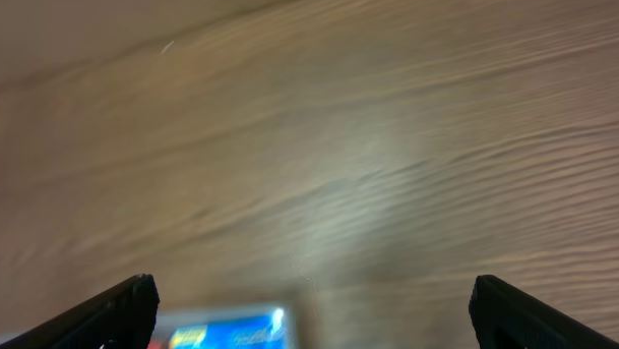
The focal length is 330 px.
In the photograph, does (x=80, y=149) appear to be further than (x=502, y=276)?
Yes

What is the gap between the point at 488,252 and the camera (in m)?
0.351

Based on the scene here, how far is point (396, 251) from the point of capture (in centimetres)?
36.6

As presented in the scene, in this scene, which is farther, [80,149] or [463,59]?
[80,149]

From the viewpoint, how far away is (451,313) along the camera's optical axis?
34.6 centimetres

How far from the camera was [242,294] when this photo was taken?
1.258 ft

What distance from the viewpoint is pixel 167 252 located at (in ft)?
1.334

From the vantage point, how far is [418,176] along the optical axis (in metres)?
0.376

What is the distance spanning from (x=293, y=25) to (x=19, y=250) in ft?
1.554

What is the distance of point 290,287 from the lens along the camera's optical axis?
377 millimetres

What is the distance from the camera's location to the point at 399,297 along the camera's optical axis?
0.357 meters

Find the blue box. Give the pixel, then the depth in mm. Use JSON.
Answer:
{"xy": [231, 333], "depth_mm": 309}

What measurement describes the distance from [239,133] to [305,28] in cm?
16.3

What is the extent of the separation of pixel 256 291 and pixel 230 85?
10.27 inches

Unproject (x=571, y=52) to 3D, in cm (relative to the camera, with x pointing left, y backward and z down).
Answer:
(-30.0, -37.3, -14.0)

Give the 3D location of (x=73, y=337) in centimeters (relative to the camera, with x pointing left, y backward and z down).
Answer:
(4.6, -6.4, 3.2)

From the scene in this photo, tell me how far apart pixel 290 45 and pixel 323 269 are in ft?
0.935

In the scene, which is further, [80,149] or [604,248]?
[80,149]
